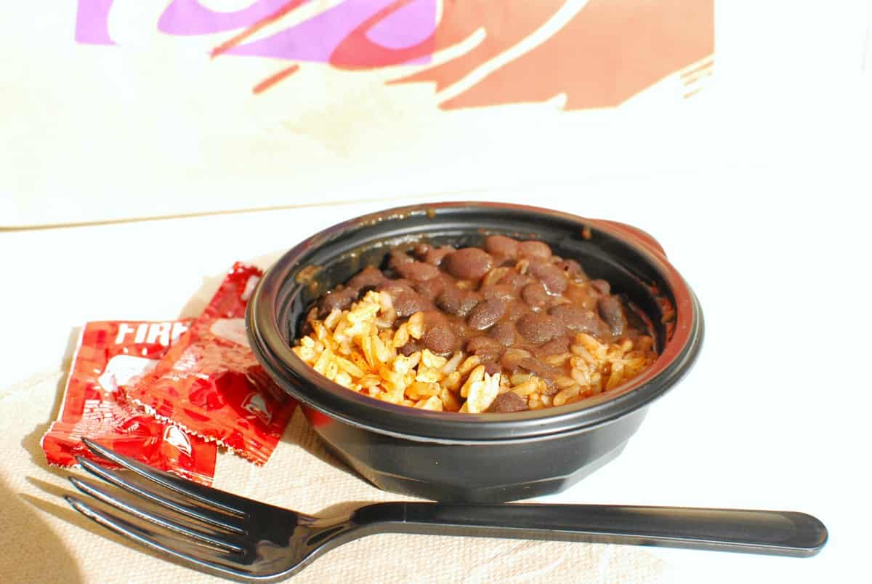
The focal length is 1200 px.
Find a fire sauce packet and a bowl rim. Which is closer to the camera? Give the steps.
Fire sauce packet: at (219, 378), depth: about 31.5 cm
Bowl rim: at (455, 422), depth: about 25.5 cm
Compare the depths: 25.5 < 31.5
Answer: bowl rim
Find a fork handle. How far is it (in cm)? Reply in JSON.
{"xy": [609, 526], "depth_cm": 26.6}
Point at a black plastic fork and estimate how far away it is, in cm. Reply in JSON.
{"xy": [305, 540], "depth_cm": 27.0}
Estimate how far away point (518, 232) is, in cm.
34.1
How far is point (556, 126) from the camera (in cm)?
38.1
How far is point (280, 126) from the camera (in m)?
0.361
